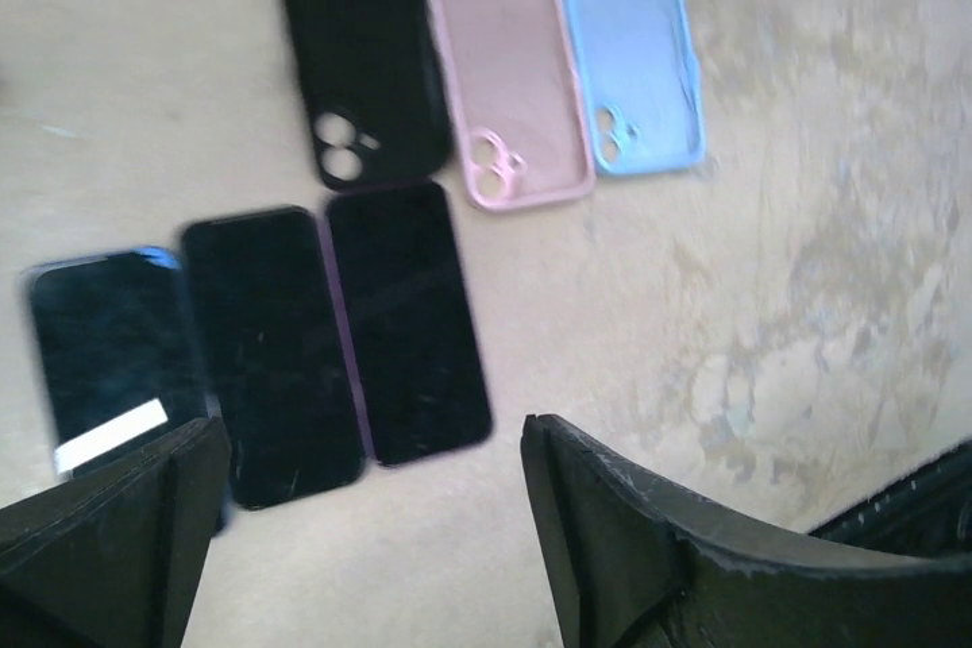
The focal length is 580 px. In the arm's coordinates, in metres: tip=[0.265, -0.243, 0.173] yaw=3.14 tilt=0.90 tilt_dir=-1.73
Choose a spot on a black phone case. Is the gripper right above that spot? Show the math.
Black phone case: at (369, 77)
Going straight down, the gripper lands at: (331, 393)
Error right in the image ≈ 0.017 m
Error up in the image ≈ 0.166 m
Image right, in the arm's axes = (cos(yaw), sin(yaw)) = (cos(3.14), sin(3.14)) = (-1.000, 0.002)
Image up, in the arm's axes = (-sin(yaw), cos(yaw)) = (-0.002, -1.000)
Move = error right × image right + error up × image up = 0.017 × (-1.000, 0.002) + 0.166 × (-0.002, -1.000) = (-0.017, -0.166) m
Target = tip + move = (0.265, -0.243) + (-0.017, -0.166) = (0.248, -0.409) m
Length of the move = √((-0.017)² + (-0.166)²) = 0.167 m
Lined up (within 0.02 m)? 0.167 ≥ 0.02, so no
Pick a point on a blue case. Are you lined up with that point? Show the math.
Blue case: at (636, 60)
Going straight down, the gripper lands at: (331, 393)
Error right in the image ≈ 0.177 m
Error up in the image ≈ 0.195 m
Image right, in the arm's axes = (cos(yaw), sin(yaw)) = (cos(3.14), sin(3.14)) = (-1.000, 0.002)
Image up, in the arm's axes = (-sin(yaw), cos(yaw)) = (-0.002, -1.000)
Move = error right × image right + error up × image up = 0.177 × (-1.000, 0.002) + 0.195 × (-0.002, -1.000) = (-0.177, -0.195) m
Target = tip + move = (0.265, -0.243) + (-0.177, -0.195) = (0.088, -0.438) m
Length of the move = √((-0.177)² + (-0.195)²) = 0.263 m
Lined up (within 0.02 m)? 0.263 ≥ 0.02, so no
